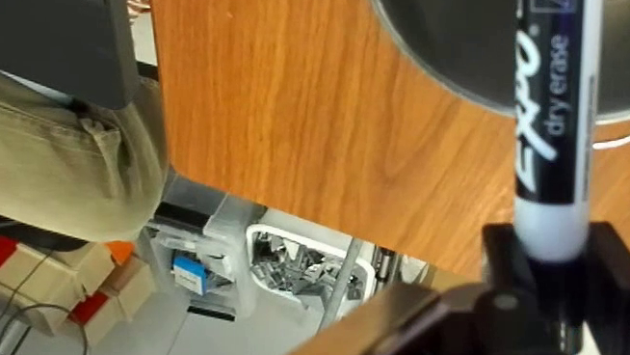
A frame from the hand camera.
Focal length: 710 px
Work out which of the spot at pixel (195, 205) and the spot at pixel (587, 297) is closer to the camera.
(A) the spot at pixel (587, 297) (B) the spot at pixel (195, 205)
A
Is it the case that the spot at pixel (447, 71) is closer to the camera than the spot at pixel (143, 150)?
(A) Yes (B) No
A
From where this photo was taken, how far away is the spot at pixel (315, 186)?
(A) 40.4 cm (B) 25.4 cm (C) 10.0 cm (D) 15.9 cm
A
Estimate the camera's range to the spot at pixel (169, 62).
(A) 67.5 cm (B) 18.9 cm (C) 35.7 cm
C
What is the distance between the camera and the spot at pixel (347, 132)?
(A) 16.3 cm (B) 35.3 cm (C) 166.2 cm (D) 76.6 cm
B
